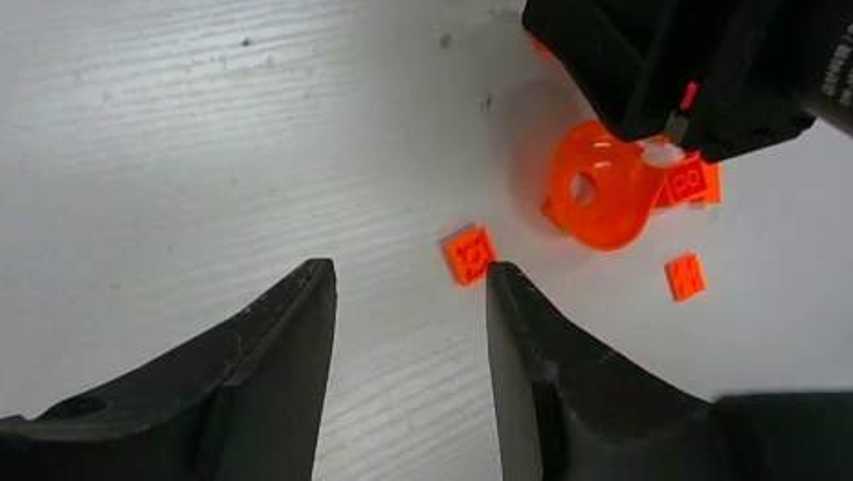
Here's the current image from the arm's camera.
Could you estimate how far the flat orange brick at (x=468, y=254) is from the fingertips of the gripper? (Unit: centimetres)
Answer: 9.8 centimetres
